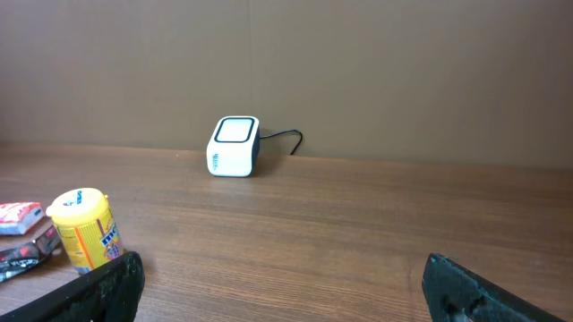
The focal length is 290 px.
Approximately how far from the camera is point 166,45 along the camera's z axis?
24.68 inches

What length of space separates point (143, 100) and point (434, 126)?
0.658 m

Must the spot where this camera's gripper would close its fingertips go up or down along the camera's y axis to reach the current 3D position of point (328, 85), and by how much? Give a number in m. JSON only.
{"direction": "up", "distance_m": 0.188}

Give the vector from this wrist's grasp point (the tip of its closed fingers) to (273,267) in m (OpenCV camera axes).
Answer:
(-0.012, 0.096, 0.256)

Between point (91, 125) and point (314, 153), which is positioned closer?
point (314, 153)

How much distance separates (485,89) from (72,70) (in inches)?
35.82

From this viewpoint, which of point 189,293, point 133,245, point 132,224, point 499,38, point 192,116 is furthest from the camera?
point 192,116

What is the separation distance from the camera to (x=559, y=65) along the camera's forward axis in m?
0.503

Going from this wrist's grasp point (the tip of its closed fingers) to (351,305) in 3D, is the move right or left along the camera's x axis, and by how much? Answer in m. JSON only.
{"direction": "right", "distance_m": 0.071}

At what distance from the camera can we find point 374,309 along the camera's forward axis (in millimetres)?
295

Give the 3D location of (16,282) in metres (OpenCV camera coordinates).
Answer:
(-0.318, 0.145, 0.343)

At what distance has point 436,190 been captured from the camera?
1.642 ft

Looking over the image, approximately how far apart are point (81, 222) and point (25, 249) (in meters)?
0.122

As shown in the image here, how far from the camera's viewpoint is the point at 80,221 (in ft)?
1.033

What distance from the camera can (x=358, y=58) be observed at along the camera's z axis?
1.845 ft

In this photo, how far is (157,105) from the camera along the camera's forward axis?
695mm

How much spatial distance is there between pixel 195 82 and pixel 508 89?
0.627 metres

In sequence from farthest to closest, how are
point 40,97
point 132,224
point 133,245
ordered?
point 40,97
point 132,224
point 133,245

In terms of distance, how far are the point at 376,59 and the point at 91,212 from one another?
52.3 centimetres

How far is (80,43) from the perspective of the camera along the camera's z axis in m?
0.665

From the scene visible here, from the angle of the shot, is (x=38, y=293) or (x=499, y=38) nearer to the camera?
(x=38, y=293)

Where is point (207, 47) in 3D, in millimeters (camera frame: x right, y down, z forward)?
(-162, -238, 612)

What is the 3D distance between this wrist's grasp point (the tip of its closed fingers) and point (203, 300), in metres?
0.260

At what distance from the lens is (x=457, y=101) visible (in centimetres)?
56.0

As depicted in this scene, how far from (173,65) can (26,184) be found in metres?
0.380

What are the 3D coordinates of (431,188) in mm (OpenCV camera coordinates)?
(260, 49, 507)

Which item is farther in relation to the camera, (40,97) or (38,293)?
(40,97)
